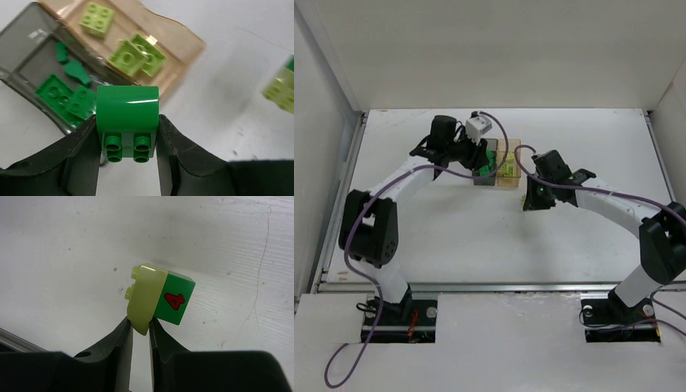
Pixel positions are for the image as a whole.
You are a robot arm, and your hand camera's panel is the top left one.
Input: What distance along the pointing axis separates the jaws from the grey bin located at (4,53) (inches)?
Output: around 4.2in
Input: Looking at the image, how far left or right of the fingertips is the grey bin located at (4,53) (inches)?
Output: left: 5.2in
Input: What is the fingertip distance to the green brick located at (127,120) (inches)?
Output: around 1.0in
